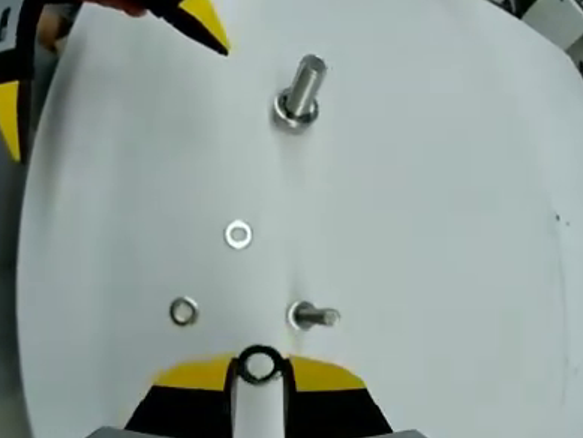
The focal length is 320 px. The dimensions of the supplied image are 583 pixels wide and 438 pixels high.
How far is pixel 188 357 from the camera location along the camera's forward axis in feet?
0.604

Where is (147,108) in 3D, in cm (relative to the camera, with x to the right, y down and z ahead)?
(-11.3, -9.0, 22.6)

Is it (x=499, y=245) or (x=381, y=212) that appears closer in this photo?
(x=381, y=212)

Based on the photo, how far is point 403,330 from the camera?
0.224 metres

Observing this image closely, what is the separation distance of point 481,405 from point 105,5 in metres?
0.471

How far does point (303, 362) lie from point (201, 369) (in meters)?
0.035

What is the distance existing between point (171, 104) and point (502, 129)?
380mm

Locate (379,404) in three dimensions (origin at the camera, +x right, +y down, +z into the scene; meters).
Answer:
(0.071, 0.137, 0.204)

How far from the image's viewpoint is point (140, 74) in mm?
233

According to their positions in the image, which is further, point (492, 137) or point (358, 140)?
point (492, 137)

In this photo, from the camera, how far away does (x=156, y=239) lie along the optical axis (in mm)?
200

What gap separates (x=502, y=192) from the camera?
0.966 feet

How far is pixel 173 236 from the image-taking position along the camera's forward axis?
0.669ft

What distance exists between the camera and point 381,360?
0.213 m

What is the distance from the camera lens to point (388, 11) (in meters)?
0.342

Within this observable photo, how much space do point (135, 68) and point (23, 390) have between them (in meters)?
0.285

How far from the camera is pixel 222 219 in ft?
0.706

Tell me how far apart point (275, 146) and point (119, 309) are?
0.540 feet

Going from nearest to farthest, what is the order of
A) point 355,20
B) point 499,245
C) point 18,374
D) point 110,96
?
1. point 18,374
2. point 110,96
3. point 499,245
4. point 355,20

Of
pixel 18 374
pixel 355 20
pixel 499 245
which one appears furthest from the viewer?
pixel 355 20

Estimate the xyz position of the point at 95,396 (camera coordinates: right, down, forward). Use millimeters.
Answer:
(-127, 122, 159)

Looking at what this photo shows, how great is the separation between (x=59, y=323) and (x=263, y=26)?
0.320 m

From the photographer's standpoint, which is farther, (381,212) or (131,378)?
(381,212)
